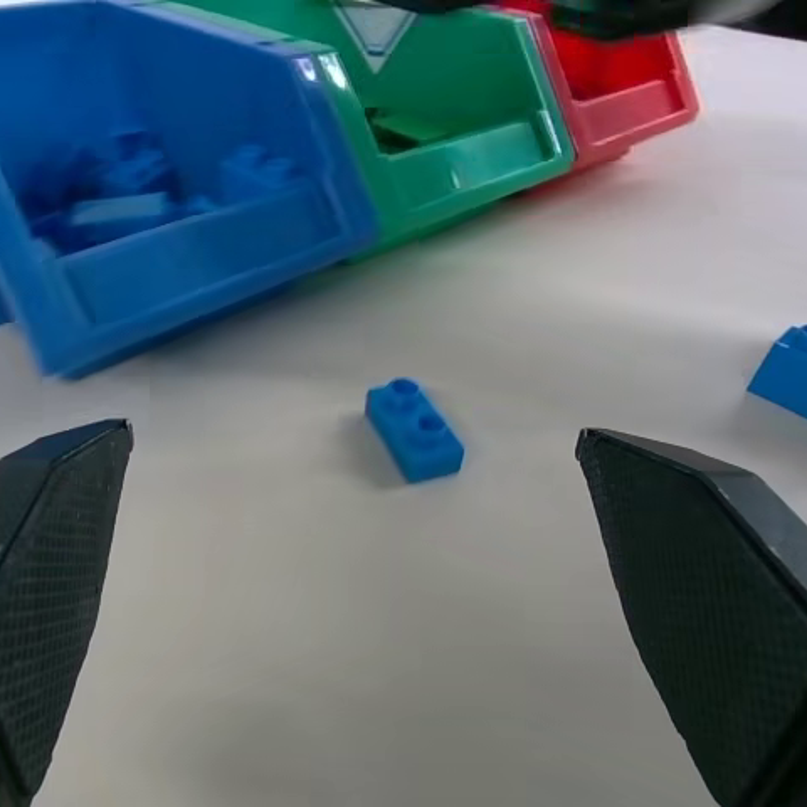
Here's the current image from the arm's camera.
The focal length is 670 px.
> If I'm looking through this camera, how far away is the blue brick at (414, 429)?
18.1 cm.
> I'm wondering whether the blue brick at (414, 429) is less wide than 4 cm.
Yes.
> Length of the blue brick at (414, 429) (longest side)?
3.0 cm.
